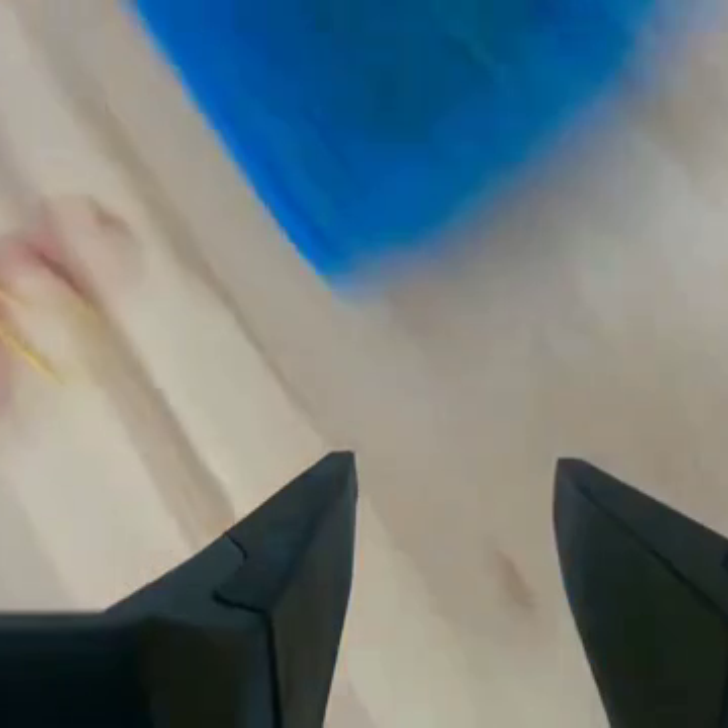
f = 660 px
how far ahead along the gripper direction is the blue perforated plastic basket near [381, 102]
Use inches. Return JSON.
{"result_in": 5.2}
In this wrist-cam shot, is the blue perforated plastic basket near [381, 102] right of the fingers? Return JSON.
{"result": false}
